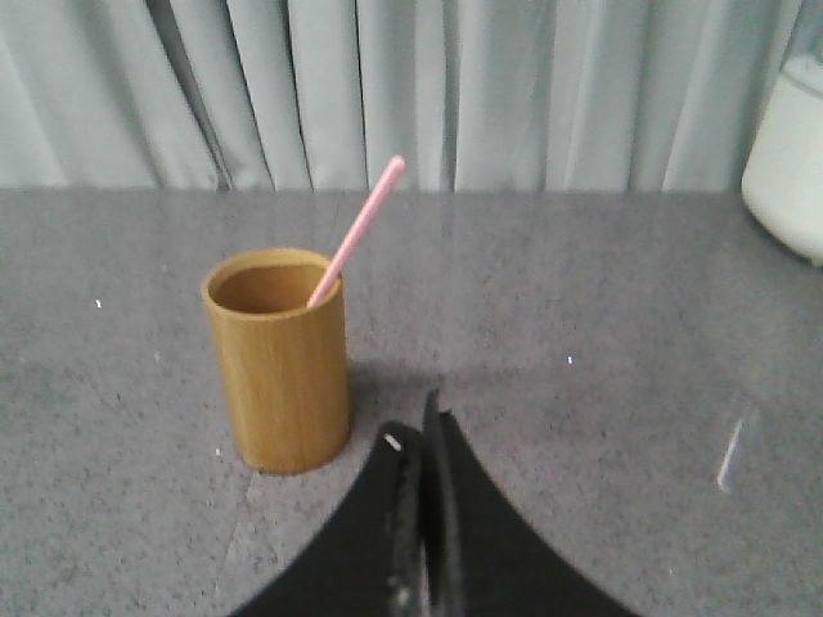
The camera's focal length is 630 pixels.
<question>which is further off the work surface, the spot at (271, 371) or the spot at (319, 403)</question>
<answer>The spot at (271, 371)</answer>
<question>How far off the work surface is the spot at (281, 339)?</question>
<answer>116 mm</answer>
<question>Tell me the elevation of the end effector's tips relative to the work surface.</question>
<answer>240 mm</answer>
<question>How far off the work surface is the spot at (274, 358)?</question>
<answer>103 mm</answer>
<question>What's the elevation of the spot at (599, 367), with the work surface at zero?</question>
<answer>0 mm</answer>
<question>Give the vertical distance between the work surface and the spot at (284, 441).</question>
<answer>34 mm</answer>
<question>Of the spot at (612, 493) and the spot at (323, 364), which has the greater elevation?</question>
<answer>The spot at (323, 364)</answer>
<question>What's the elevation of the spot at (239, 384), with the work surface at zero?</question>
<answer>79 mm</answer>
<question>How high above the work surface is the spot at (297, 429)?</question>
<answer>43 mm</answer>
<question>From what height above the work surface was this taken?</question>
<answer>331 mm</answer>
